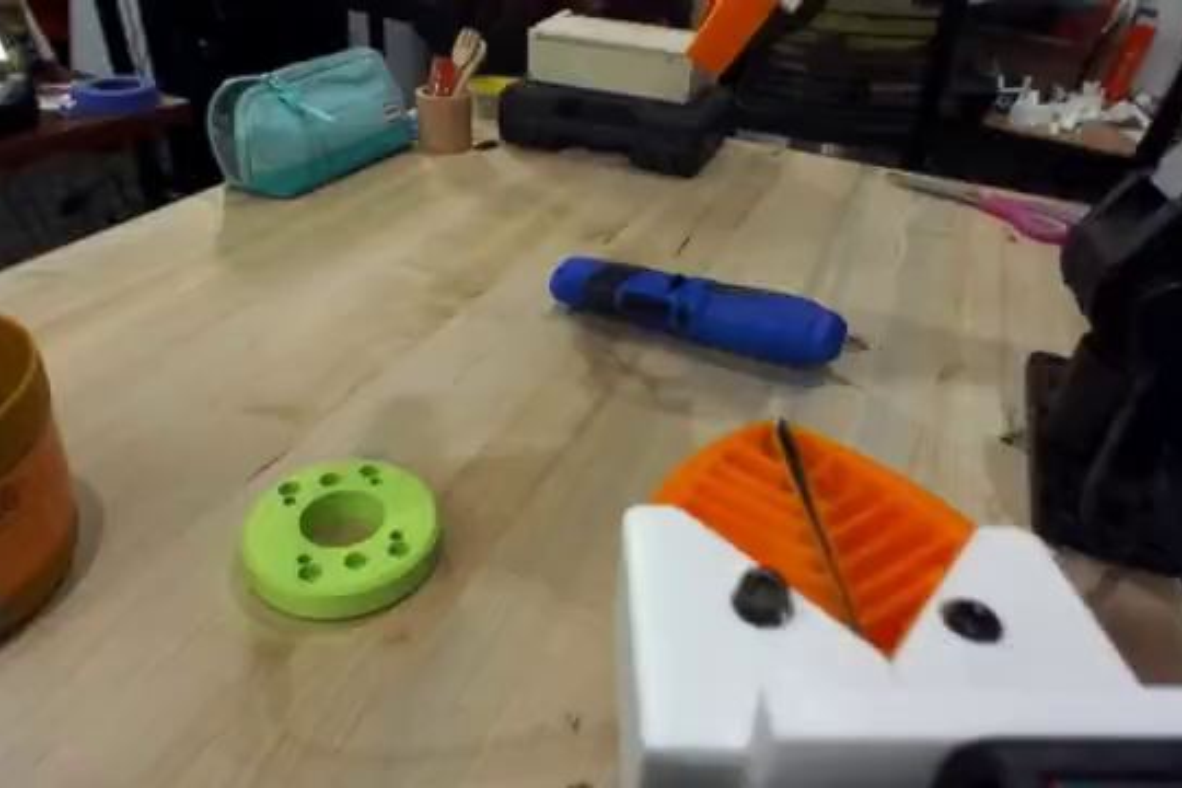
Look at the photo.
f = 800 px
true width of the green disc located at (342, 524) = 3.3 inches
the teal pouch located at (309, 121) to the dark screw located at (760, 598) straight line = 28.3 inches
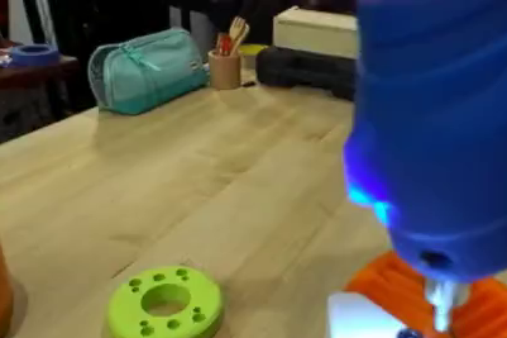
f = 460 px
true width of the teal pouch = 4.4 inches
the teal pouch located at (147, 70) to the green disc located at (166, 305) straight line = 18.7 inches
